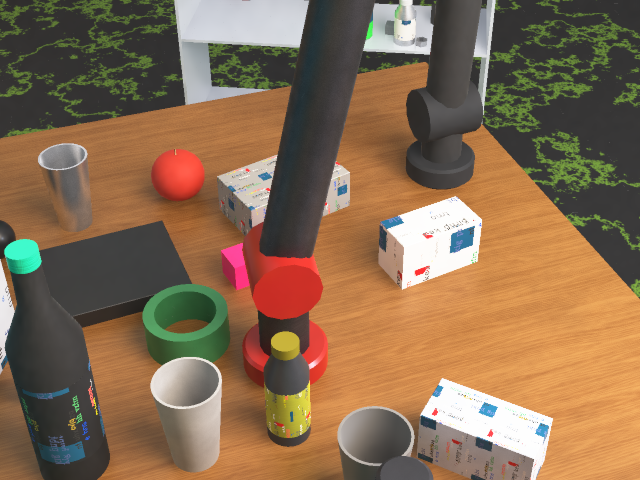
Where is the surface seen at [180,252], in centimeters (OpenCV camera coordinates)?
(-19.4, 1.7, 137.1)

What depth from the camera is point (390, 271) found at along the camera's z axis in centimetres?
131.9

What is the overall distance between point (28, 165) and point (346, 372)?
0.665 meters

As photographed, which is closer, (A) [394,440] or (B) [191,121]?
(A) [394,440]

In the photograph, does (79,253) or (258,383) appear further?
(79,253)

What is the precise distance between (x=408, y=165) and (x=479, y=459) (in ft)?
1.884

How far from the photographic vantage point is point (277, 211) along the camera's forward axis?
1036 millimetres

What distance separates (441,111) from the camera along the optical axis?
1.410 m

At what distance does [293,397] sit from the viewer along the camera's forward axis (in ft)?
3.450

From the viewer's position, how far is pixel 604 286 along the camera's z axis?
1.307 m

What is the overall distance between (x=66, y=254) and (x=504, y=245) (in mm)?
603

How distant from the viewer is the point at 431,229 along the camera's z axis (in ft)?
4.224

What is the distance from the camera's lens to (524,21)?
144.68 inches

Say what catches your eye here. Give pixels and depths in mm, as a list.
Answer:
- bottle (287, 391): 1044 mm

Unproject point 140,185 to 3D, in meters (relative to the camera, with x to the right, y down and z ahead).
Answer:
(-0.273, -0.083, 1.499)

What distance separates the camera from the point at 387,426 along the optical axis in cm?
101.0

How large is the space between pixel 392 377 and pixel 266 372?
197 mm

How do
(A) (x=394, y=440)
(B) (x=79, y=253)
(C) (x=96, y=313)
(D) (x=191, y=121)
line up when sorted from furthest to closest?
(D) (x=191, y=121), (B) (x=79, y=253), (C) (x=96, y=313), (A) (x=394, y=440)
